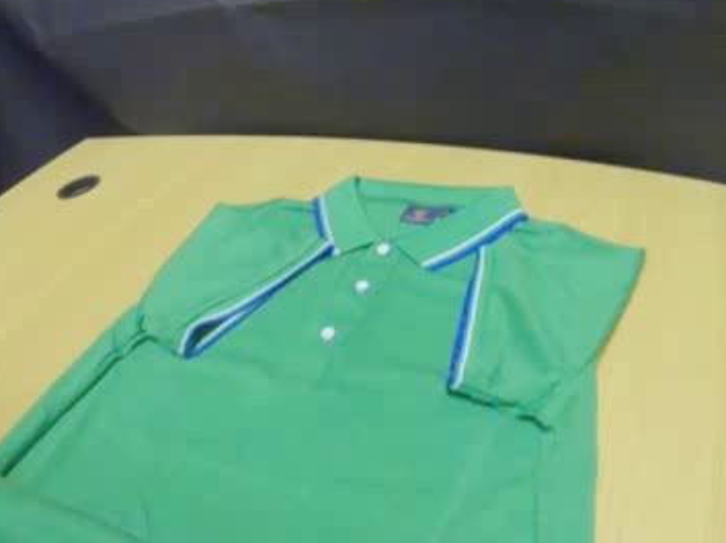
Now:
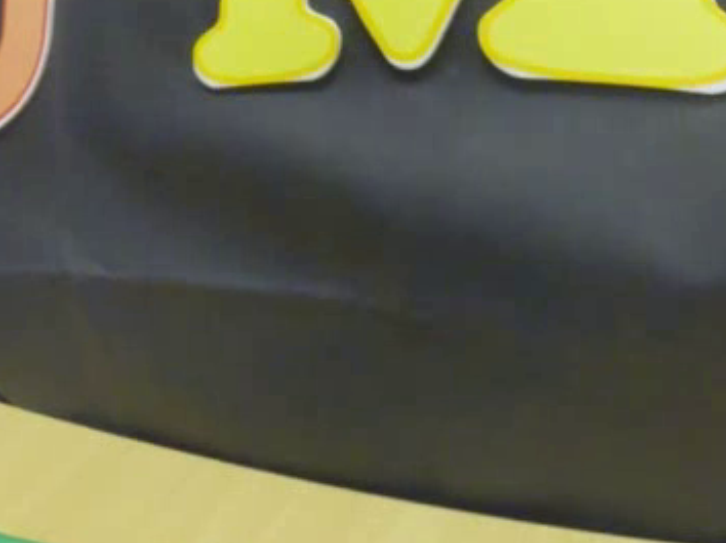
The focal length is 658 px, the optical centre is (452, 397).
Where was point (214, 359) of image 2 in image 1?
[347, 57]
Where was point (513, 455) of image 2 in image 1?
[587, 114]
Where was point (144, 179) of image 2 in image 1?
out of view
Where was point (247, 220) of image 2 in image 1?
out of view
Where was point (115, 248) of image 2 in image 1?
out of view
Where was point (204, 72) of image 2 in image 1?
out of view
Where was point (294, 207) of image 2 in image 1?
out of view
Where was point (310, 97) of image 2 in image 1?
out of view
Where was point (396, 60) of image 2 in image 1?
out of view
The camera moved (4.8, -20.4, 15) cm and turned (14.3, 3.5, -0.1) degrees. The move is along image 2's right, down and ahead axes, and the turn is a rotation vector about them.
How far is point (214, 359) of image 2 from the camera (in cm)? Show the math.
Match in image 1: (347, 57)
Lens distortion: too large to triangulate
Depth by eye ≈ 50.8 cm
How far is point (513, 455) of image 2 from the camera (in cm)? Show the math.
Match in image 1: (587, 114)
Lens distortion: too large to triangulate
Depth by eye ≈ 48.0 cm
